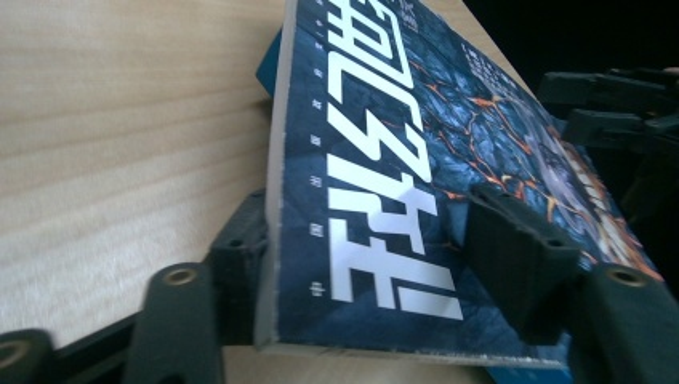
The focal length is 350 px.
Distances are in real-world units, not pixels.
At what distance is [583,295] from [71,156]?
136mm

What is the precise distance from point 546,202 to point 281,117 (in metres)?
0.144

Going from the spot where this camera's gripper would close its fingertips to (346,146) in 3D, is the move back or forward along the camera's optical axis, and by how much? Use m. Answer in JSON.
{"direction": "back", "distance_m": 0.024}

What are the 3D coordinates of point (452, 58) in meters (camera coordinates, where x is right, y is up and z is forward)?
(0.059, 0.071, 0.183)

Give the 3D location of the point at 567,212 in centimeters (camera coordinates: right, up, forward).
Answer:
(11.7, -1.0, 17.8)

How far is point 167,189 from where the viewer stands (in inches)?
4.62

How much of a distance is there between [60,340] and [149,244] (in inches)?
1.24

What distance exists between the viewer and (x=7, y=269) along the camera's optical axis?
85mm

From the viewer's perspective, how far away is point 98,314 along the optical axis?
0.091m

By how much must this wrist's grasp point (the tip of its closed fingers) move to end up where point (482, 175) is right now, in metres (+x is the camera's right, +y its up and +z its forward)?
(0.044, 0.014, 0.017)

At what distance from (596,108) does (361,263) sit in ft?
1.063

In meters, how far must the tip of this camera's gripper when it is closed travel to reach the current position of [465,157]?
0.044

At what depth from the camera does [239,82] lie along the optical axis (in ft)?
0.523

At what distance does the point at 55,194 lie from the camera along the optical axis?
0.320 ft

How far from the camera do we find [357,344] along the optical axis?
64 millimetres

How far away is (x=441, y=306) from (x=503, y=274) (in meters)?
0.016

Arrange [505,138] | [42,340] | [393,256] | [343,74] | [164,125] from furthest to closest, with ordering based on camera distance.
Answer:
[505,138] > [164,125] > [343,74] > [393,256] > [42,340]

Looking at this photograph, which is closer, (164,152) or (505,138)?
(164,152)

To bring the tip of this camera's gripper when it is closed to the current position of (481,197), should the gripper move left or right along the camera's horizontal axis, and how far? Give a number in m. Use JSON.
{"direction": "right", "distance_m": 0.028}

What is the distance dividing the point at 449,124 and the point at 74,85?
0.134 m

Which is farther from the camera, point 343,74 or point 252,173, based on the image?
point 252,173

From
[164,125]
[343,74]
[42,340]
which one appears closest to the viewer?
[42,340]

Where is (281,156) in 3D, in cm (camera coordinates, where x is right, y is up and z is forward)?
(-1.3, 0.8, 7.6)

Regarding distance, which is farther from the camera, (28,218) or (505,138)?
(505,138)

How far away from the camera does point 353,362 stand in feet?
0.423

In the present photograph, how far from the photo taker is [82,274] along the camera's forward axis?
93 millimetres

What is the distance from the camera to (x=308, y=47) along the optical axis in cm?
9.9
